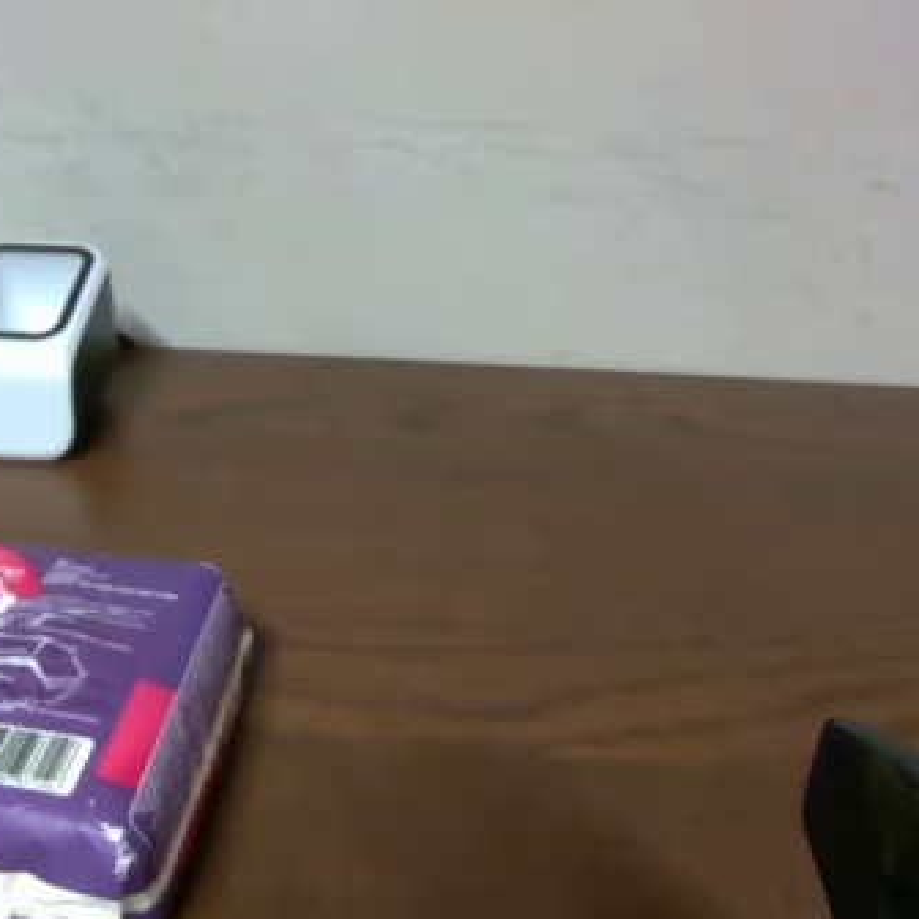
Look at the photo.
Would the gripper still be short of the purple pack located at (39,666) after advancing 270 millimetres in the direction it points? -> Nope.
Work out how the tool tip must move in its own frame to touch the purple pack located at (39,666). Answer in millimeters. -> left: 91 / down: 86 / forward: 144
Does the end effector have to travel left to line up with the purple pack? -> Yep.
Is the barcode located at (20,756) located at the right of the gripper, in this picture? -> Nope.
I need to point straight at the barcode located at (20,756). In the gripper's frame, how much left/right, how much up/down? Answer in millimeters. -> left: 87 / down: 91
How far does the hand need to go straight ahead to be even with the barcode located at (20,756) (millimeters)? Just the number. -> 111
